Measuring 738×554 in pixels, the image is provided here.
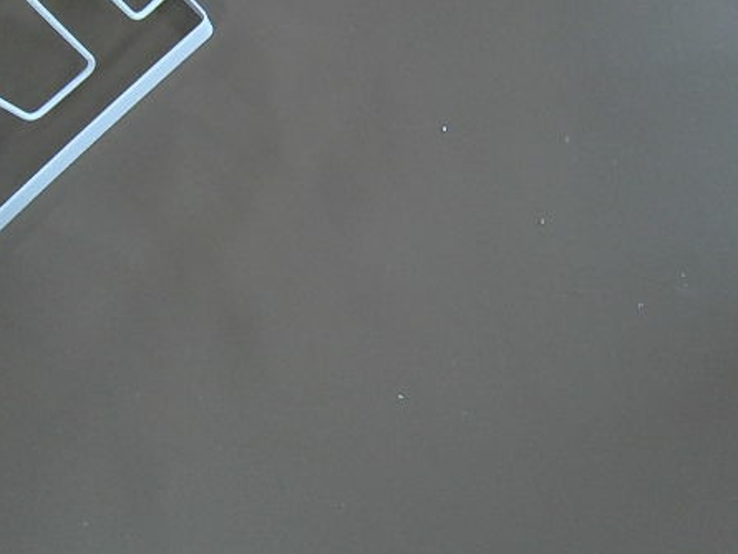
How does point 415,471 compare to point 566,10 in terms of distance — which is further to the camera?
point 566,10

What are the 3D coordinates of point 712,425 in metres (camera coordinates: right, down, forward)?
(0.156, 0.067, 0.355)

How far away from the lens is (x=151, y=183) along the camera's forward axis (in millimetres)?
381

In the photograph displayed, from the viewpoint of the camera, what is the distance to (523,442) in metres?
0.357

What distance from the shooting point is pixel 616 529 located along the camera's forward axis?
0.351 m

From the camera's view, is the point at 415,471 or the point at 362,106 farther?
the point at 362,106

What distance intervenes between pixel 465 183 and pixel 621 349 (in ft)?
0.349

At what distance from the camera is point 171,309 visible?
372 mm

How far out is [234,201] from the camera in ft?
1.240

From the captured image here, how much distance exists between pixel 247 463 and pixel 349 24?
0.728 feet

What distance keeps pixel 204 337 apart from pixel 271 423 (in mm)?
52

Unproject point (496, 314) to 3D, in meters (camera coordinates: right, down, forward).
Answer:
(0.060, 0.017, 0.366)

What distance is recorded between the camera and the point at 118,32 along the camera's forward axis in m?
0.391

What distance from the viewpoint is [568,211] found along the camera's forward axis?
0.371 metres

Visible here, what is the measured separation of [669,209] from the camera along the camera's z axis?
37.0cm

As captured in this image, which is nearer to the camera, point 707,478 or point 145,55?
point 707,478

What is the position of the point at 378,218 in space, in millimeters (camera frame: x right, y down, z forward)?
(5, -29, 374)

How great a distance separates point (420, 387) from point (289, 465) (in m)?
0.070

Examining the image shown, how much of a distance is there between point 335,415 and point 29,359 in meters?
0.150

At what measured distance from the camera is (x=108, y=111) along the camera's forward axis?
1.229 feet

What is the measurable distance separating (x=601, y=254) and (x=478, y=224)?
0.195 ft
